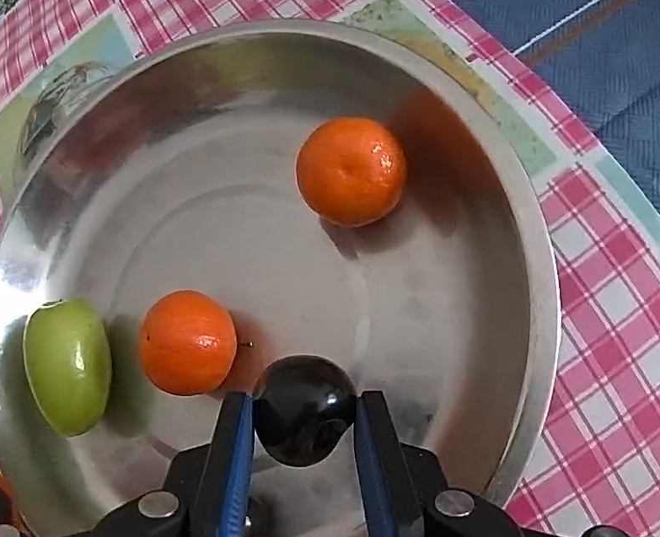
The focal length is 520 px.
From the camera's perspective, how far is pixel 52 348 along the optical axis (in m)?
0.173

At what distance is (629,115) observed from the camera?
6.68 inches

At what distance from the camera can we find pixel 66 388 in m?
0.173

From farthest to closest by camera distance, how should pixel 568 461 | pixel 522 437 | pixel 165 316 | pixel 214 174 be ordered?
pixel 214 174
pixel 165 316
pixel 568 461
pixel 522 437

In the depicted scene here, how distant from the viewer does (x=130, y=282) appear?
210 millimetres

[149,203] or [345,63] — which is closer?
[345,63]

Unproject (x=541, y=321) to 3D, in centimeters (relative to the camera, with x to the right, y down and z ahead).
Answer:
(5.6, 1.4, 12.9)

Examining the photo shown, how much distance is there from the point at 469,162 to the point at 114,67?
0.679ft

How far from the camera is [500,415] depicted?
13.4cm

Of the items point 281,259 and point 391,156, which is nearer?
point 391,156

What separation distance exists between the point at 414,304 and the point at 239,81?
116mm

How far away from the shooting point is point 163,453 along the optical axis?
18.4 cm

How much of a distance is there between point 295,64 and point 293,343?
0.107 meters

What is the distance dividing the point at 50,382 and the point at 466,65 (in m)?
0.207

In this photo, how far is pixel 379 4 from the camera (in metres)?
0.217

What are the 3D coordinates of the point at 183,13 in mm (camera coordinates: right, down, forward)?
(-79, -141, 252)

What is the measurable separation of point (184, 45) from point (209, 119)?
3.5 cm

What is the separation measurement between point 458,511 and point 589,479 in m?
0.094

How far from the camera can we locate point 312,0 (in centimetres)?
22.9

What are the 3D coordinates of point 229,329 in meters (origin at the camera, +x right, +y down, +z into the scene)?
(-0.033, 0.020, 0.169)

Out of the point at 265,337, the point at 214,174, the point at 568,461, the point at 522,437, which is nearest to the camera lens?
the point at 522,437

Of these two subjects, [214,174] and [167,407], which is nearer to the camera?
[167,407]

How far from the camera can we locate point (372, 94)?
18.1 cm
